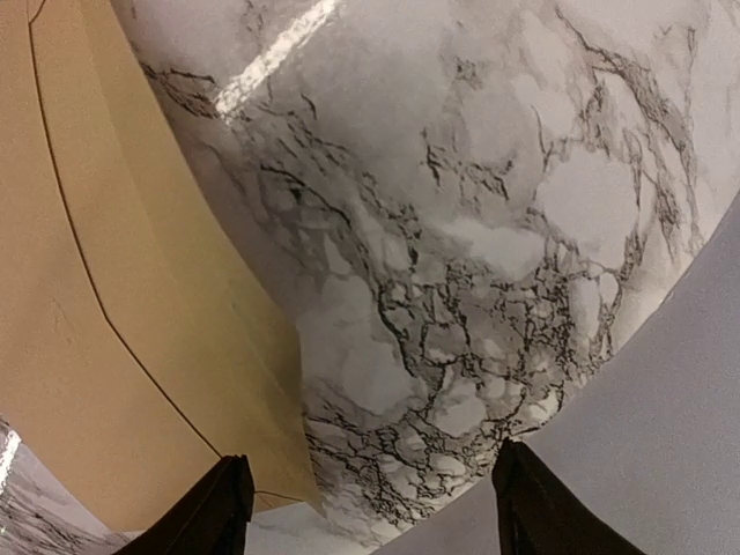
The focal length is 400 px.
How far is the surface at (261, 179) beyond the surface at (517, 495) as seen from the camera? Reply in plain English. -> The surface at (261, 179) is 2.4 cm farther back.
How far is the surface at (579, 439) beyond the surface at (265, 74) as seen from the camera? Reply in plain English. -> The surface at (579, 439) is 8.0 cm farther back.
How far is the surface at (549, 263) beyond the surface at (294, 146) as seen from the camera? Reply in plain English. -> The surface at (549, 263) is 2.9 cm farther back.
